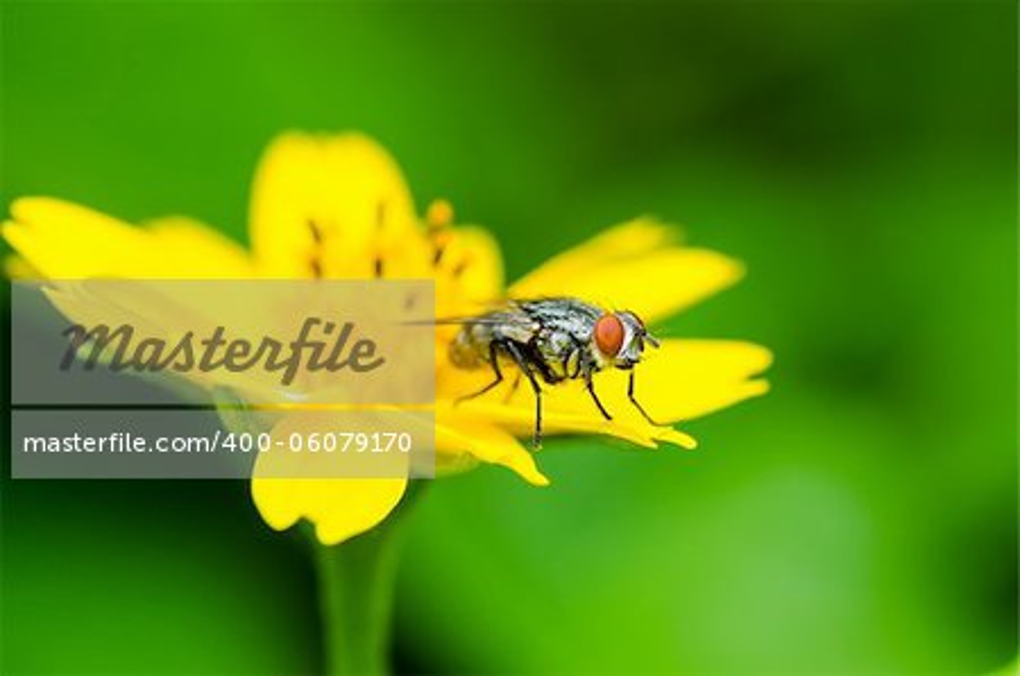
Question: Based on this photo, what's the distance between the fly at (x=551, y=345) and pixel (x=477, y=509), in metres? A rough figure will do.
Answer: ~0.03m

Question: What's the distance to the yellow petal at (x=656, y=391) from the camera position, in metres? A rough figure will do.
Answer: ~0.09m

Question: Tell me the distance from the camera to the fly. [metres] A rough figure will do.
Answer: ~0.08m

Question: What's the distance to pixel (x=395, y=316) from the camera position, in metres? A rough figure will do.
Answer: ~0.09m

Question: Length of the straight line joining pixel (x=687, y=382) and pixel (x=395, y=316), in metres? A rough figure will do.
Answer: ~0.01m

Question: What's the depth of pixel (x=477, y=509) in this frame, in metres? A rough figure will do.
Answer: ~0.11m

